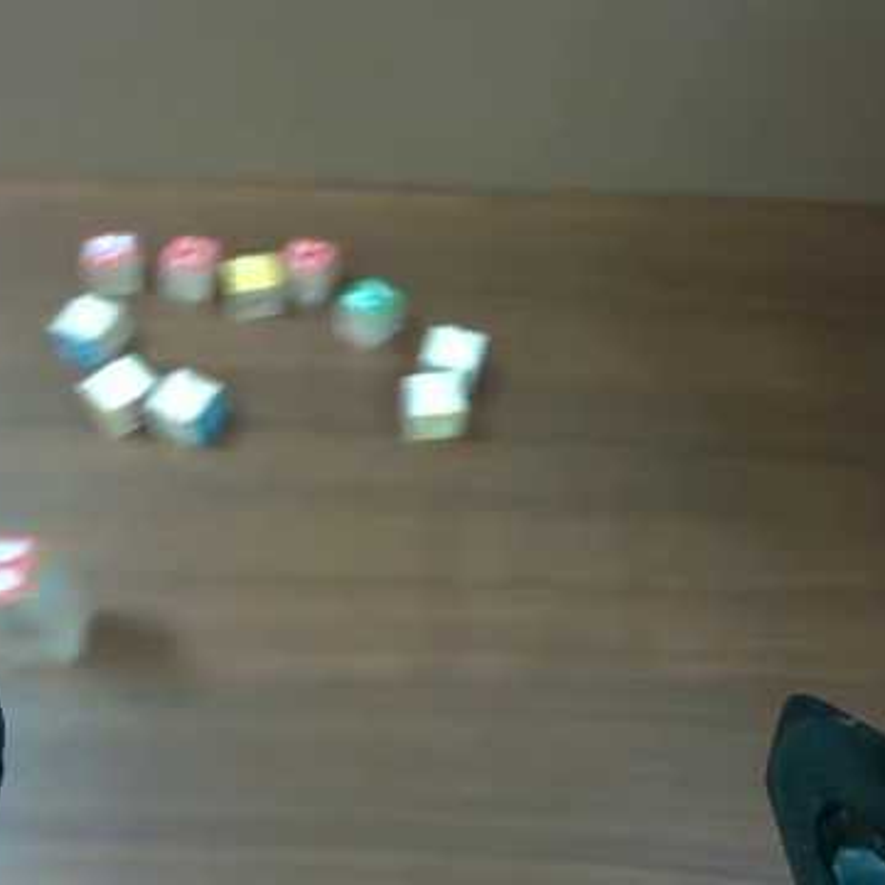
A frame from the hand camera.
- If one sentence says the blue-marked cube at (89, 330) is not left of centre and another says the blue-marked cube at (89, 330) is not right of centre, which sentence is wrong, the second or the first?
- the first
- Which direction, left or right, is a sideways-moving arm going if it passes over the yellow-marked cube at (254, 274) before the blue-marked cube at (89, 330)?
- left
